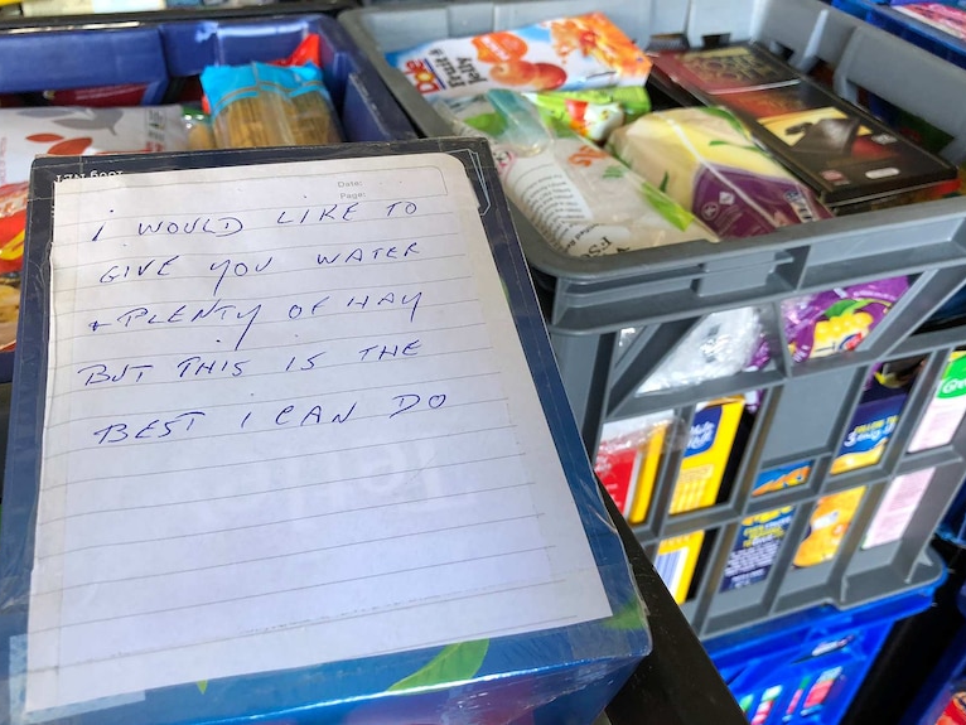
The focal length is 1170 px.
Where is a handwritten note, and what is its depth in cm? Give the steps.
Location: (284, 431)
Endpoints: (42, 502), (526, 366)
Apparent size = √((526 - 42)² + (502 - 366)²) = 503 px
Real size ≈ 17.0 cm
Distance from the camera = focal length · real size / apparent size = 1170 · 17.0 / 503 = 39.5 cm
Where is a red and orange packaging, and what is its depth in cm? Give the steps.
Location: (527, 58)
Endpoints: (394, 66), (643, 53)
Apparent size = √((643 - 394)² + (66 - 53)²) = 249 px
Real size ≈ 14.8 cm
Distance from the camera = focal length · real size / apparent size = 1170 · 14.8 / 249 = 69.5 cm
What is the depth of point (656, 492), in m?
0.609
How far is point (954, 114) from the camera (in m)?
0.647
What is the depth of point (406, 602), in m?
0.376
